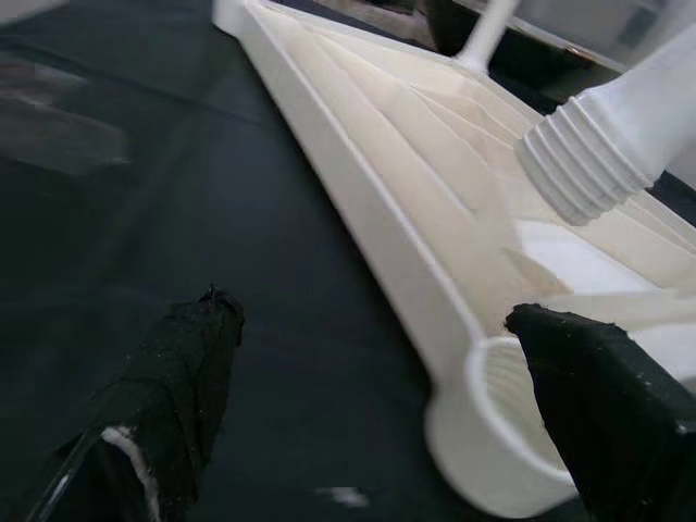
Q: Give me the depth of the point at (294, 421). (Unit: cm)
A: Approx. 14.5 centimeters.
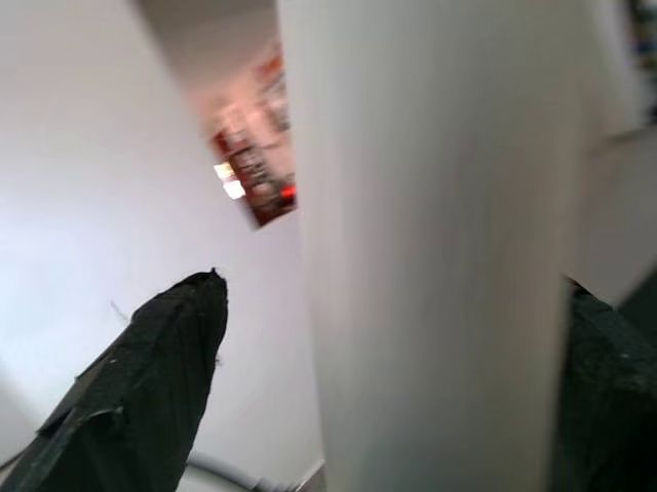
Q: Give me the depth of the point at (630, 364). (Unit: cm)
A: Approx. 6.4 centimeters.
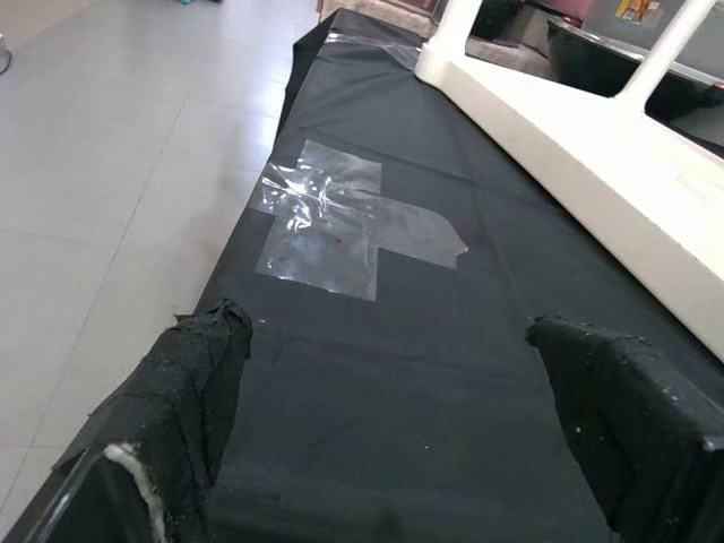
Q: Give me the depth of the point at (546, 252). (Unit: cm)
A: Approx. 30.6 centimeters.
